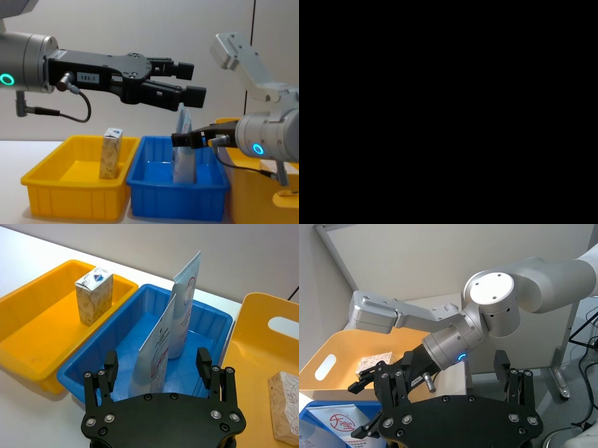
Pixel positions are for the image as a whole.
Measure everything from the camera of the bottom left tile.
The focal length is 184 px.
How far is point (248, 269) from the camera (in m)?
0.421
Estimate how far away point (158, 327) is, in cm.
14.9
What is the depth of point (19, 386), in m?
0.286
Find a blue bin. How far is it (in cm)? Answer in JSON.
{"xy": [94, 350], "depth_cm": 27.3}
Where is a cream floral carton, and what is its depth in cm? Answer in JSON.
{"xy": [94, 294], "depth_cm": 29.6}
